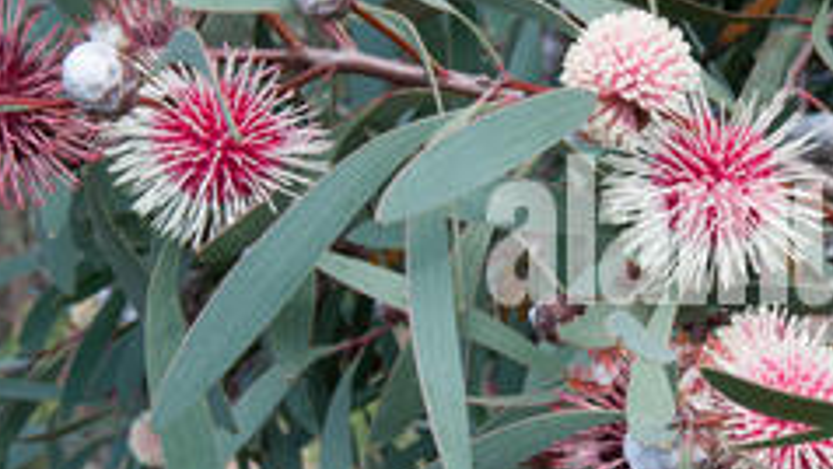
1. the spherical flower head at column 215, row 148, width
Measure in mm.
Approximately 31 millimeters.
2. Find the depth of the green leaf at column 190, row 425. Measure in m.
Approximately 0.336 meters.
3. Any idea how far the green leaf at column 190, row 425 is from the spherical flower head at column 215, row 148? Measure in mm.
Approximately 49 millimeters.
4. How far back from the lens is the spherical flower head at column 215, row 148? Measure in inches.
Approximately 12.5 inches.
